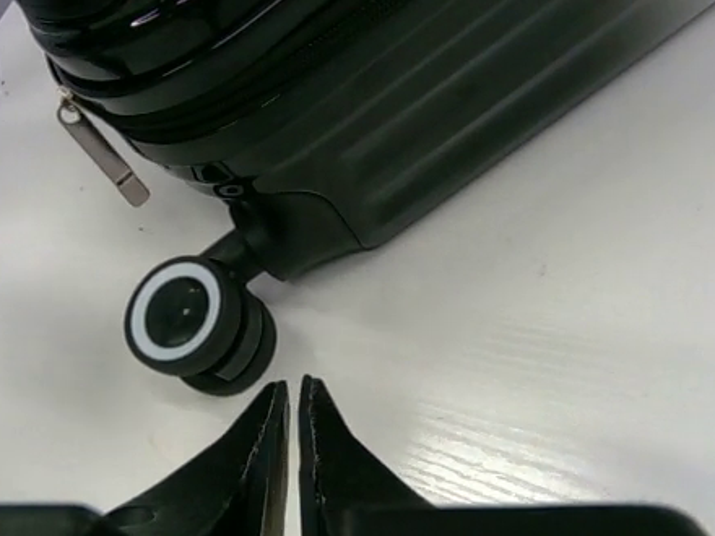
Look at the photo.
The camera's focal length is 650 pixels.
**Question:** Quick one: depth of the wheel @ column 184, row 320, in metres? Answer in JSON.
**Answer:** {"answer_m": 0.276}

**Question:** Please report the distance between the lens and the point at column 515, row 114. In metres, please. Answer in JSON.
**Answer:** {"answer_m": 0.280}

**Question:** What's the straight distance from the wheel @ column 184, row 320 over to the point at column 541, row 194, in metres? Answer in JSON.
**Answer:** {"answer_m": 0.166}

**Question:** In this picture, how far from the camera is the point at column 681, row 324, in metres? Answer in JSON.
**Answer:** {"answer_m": 0.239}

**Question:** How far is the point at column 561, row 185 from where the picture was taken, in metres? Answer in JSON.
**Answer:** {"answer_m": 0.288}

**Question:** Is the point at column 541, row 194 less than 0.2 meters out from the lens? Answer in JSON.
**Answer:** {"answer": false}

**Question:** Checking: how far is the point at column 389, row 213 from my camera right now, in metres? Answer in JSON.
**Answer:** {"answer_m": 0.286}

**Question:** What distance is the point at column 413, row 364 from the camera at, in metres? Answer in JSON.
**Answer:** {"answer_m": 0.272}

